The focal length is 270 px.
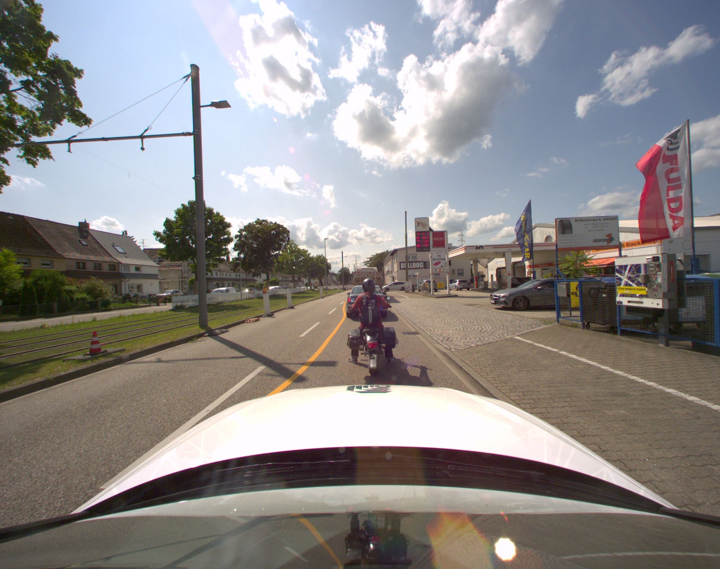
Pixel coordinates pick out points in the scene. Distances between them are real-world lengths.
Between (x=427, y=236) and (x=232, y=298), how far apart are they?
72.1ft

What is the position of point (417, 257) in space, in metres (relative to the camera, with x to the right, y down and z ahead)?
(9.68, -4.65, 49.72)

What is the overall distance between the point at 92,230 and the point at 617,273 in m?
54.1

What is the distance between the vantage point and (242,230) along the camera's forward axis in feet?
133

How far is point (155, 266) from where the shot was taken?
4253 cm

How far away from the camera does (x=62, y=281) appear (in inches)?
897

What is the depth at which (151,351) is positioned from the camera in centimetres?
701

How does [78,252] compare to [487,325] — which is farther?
[78,252]

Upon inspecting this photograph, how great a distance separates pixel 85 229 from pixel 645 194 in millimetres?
54568

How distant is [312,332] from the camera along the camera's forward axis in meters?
8.71

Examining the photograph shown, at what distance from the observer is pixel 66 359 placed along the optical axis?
587 centimetres

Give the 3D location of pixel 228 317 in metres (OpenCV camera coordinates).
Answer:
(-7.34, 1.84, 14.50)

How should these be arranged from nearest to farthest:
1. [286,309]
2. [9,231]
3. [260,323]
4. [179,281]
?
[260,323], [286,309], [9,231], [179,281]

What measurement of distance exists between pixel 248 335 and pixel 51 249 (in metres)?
37.5

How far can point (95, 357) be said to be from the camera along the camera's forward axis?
6029mm

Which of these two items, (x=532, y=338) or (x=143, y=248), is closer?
(x=532, y=338)

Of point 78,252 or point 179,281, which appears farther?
point 179,281

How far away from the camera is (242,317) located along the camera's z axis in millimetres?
13409

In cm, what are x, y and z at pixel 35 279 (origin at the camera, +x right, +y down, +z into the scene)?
(-2722, -30, 2224)

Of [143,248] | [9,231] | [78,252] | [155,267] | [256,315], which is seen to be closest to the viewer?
[256,315]

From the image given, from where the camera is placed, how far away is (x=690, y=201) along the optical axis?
329 inches

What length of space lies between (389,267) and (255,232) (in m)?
36.9

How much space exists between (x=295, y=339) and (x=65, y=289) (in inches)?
1086
